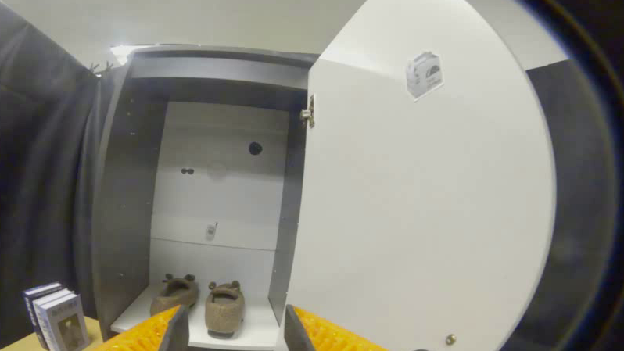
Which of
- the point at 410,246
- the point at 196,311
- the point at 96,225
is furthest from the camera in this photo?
the point at 196,311

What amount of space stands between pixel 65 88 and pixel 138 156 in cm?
72.7

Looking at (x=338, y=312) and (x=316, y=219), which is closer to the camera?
(x=338, y=312)

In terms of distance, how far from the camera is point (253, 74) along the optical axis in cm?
48.2

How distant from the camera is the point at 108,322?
0.278 meters

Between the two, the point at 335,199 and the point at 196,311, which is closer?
the point at 335,199

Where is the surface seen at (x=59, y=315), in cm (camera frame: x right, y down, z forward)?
(-64.0, 41.2, 31.5)

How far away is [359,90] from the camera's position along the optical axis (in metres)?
0.290

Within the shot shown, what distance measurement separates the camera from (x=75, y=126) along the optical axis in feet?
2.384

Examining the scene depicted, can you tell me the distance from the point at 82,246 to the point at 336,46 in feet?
3.719

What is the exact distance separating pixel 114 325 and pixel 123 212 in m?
0.268

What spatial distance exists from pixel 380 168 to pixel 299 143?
350mm

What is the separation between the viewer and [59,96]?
0.598m

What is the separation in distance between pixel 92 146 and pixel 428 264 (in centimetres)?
118.7

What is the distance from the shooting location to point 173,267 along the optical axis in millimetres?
575

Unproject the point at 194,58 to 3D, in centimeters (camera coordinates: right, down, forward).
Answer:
(-22.1, -29.2, 44.4)

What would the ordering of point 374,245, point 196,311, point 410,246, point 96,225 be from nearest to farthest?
point 410,246
point 374,245
point 96,225
point 196,311

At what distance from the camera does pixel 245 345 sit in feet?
1.182

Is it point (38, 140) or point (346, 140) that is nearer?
point (346, 140)

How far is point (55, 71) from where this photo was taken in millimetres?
525

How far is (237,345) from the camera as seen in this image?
0.355 m

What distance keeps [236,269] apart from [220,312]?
0.253 meters

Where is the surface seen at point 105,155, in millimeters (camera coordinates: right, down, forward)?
(-324, -51, 314)
